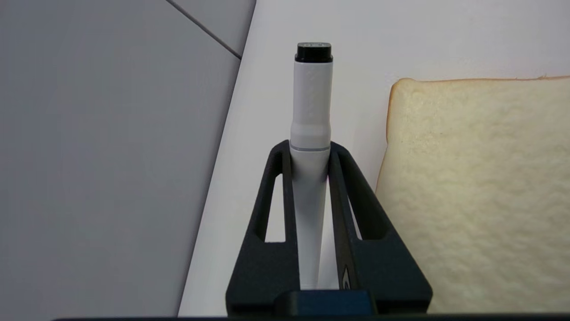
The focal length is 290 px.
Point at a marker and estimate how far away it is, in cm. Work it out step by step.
Position in the image: (309, 143)
Edges: (292, 164), (327, 166)
Span in pixels = sqrt((327 - 292)**2 + (166 - 164)**2) = 35 px
True span ~ 1.4 cm
Distance = focal length * true span / span in pixels = 290 * 1.4 / 35 = 11.6 cm
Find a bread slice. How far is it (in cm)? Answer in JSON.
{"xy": [474, 186], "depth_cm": 13.5}
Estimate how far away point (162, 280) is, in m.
0.25
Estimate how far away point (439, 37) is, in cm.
18.6
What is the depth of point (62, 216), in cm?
18.4
